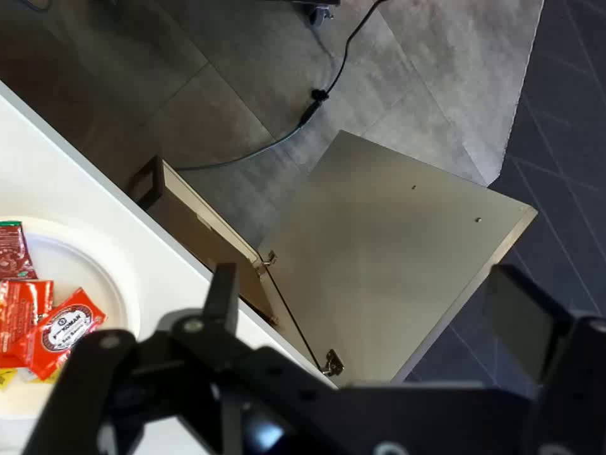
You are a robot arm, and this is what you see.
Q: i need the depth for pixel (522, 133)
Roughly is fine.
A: Approximately 1.67 meters
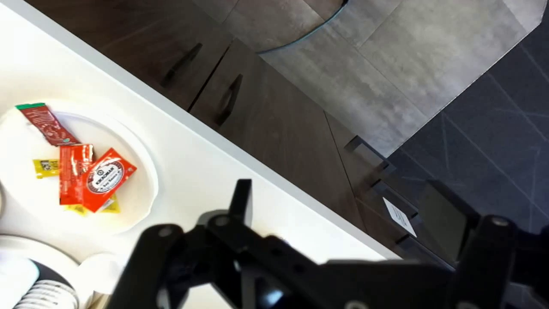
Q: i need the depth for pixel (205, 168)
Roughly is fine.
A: Approximately 0.47 meters
